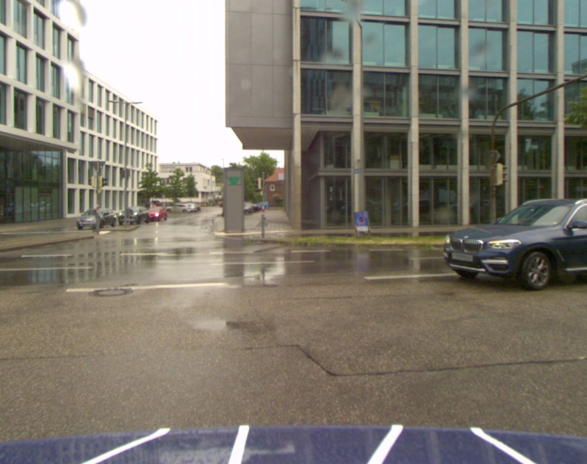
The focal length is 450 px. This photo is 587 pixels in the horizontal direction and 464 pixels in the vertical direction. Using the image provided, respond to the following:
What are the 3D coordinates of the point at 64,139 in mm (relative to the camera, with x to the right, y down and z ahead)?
(-20166, -8048, 37000)

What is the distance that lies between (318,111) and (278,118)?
2.64 m

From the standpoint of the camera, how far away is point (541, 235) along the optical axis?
9.57m

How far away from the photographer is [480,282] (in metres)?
10.3

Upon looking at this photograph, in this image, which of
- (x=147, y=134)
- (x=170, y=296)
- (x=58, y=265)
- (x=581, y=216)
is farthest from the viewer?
(x=147, y=134)

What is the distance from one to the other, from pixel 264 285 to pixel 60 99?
3438 centimetres

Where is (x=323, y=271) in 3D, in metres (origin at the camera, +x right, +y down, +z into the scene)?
(0.67, 0.99, 12.09)

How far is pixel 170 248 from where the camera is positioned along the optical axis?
57.7 ft

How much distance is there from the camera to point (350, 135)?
33.7 m

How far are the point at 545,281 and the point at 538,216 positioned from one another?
2385 millimetres

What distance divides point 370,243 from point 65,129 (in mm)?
30192

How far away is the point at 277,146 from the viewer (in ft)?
134

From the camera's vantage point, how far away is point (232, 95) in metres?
28.8

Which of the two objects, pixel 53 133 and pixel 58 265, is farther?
pixel 53 133

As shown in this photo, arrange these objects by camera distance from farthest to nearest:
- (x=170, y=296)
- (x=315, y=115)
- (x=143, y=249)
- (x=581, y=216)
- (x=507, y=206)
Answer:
(x=507, y=206) > (x=315, y=115) > (x=143, y=249) > (x=581, y=216) > (x=170, y=296)

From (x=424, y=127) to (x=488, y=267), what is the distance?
24.2 m

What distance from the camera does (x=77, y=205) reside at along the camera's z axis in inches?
1954

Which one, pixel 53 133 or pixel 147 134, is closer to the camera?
pixel 53 133

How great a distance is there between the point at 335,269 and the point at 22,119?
29.5m

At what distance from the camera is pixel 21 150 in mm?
38188

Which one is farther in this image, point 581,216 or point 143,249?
point 143,249

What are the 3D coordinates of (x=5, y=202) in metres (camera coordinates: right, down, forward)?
(-24.80, -2.46, 36.09)

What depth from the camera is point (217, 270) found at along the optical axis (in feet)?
38.4
